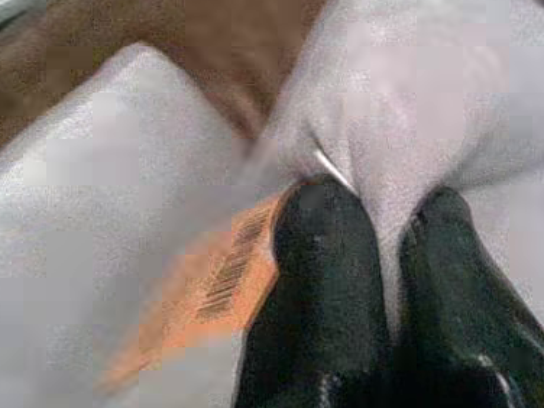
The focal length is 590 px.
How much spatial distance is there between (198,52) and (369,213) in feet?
1.368

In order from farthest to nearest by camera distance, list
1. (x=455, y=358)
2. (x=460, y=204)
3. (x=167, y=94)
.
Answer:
1. (x=167, y=94)
2. (x=460, y=204)
3. (x=455, y=358)

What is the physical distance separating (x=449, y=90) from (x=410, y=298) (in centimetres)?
4.8

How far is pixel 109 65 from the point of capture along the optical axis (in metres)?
0.456

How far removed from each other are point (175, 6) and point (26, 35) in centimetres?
11.5

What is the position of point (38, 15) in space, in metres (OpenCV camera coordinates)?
(-0.183, -0.149, 0.475)

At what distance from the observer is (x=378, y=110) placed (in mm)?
95

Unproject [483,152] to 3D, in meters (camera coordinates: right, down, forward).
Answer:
(0.037, -0.009, 0.100)

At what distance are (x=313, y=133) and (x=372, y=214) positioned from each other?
0.073ft

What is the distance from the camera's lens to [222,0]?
480 millimetres

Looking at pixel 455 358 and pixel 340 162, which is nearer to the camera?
pixel 455 358

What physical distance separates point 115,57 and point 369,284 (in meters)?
0.436

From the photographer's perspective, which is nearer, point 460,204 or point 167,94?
point 460,204

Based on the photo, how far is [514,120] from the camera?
4.27 inches

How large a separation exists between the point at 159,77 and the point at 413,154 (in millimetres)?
377

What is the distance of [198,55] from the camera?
47.4 cm

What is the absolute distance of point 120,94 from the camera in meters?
0.415

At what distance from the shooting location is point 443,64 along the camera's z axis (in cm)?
10.9

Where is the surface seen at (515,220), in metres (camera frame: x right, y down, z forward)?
(0.044, 0.003, 0.104)

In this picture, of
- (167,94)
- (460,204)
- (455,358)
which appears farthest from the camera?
(167,94)

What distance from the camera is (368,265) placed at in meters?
0.072

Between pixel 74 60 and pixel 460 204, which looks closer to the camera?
pixel 460 204

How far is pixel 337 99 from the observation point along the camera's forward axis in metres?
0.099
